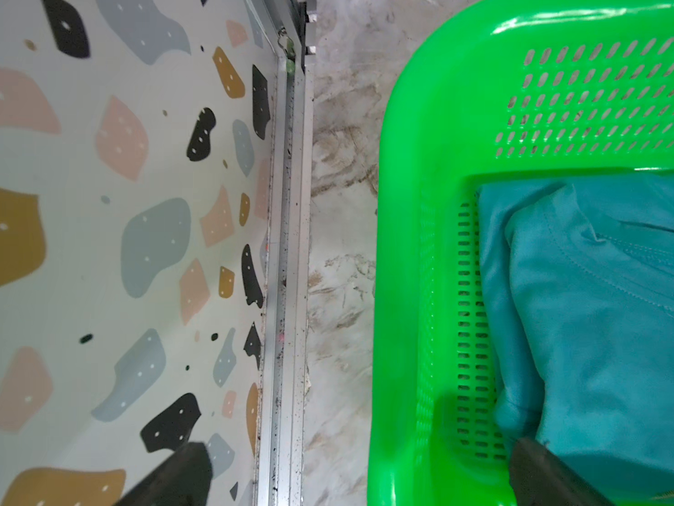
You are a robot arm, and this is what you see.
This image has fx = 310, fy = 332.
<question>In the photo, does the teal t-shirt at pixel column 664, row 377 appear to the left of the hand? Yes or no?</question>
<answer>No.</answer>
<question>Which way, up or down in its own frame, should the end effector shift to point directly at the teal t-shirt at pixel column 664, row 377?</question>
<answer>down</answer>
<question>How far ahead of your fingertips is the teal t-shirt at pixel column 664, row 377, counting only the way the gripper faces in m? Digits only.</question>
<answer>0.062</answer>
